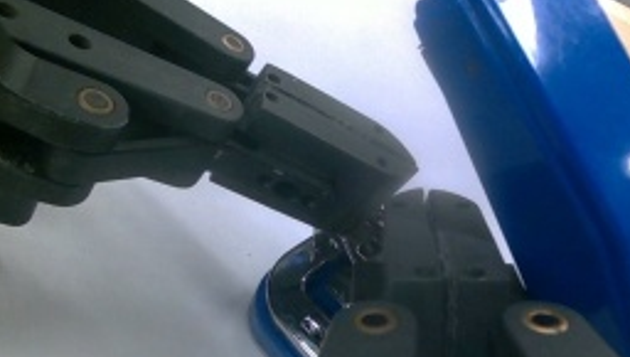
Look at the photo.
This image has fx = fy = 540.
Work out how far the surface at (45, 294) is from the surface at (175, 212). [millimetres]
41 millimetres.

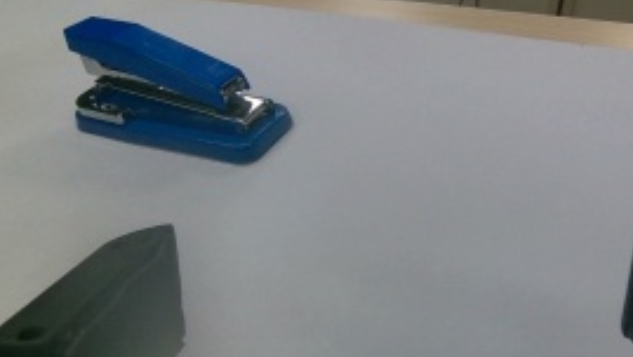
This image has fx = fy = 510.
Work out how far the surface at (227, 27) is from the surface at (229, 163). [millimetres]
200 millimetres.

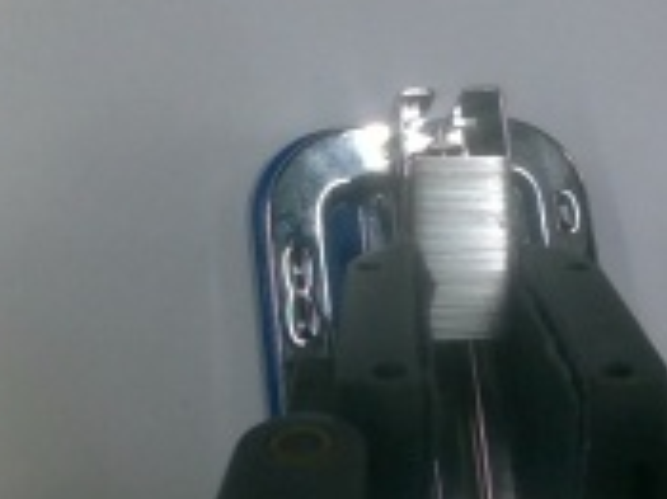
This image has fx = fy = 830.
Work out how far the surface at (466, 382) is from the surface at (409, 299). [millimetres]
14 millimetres.

